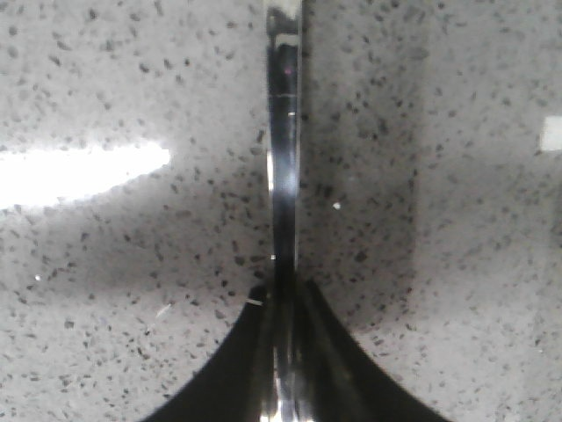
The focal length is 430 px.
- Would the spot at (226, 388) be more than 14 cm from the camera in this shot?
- No
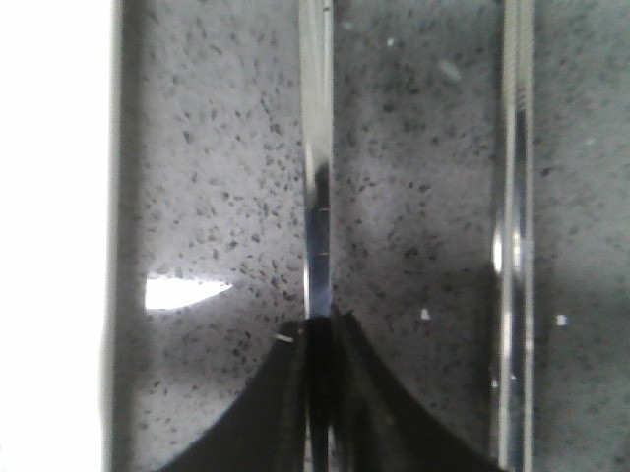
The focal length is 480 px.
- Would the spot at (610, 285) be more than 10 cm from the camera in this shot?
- Yes
